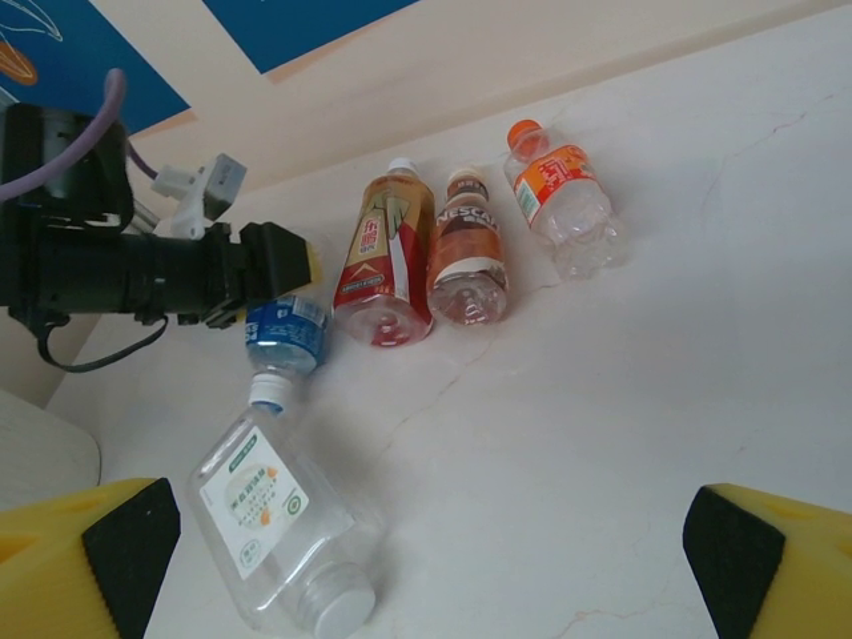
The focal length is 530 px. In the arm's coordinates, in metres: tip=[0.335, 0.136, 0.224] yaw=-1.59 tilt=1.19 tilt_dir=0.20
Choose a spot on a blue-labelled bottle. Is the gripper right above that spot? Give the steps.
Blue-labelled bottle: pixel (285, 332)
Going straight down, the gripper lands: below the picture
Error right in the picture ≈ -0.208 m
Error up in the picture ≈ 0.212 m
Picture right, in the arm's axes = (cos(yaw), sin(yaw)) = (cos(-1.59), sin(-1.59)) = (-0.019, -1.000)
Picture up, in the arm's axes = (-sin(yaw), cos(yaw)) = (1.000, -0.019)
Move = error right * picture right + error up * picture up = -0.208 * (-0.019, -1.000) + 0.212 * (1.000, -0.019) = (0.216, 0.204) m
New position = tip + move = (0.335, 0.136) + (0.216, 0.204) = (0.551, 0.340) m
Distance to move = sqrt(0.216^2 + 0.204^2) = 0.297 m
Lined up (within 0.02 m)? 0.297 >= 0.02, so no
